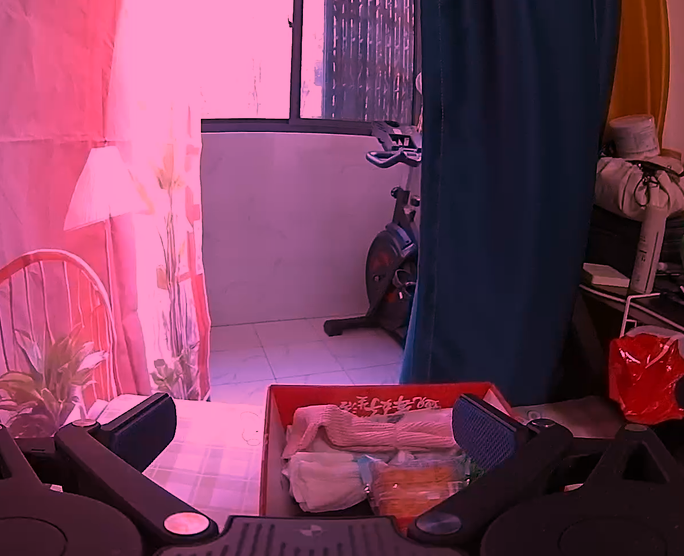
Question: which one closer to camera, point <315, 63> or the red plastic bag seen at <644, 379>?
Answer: the red plastic bag seen at <644, 379>

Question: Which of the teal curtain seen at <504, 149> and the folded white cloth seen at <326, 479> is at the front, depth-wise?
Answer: the folded white cloth

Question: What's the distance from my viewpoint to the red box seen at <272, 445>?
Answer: 43.3 cm

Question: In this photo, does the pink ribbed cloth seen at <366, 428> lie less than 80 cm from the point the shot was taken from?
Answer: yes

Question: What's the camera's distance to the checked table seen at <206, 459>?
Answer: 54.5 cm

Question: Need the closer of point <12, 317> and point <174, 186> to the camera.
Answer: point <12, 317>

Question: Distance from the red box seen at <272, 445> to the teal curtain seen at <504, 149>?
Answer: 50.2 cm

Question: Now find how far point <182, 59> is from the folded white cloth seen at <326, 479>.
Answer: 92.4 cm

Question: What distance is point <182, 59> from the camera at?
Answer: 86.3 cm

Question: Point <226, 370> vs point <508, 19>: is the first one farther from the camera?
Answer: yes

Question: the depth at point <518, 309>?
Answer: 65.3 cm

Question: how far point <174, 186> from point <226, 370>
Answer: 104.7 cm

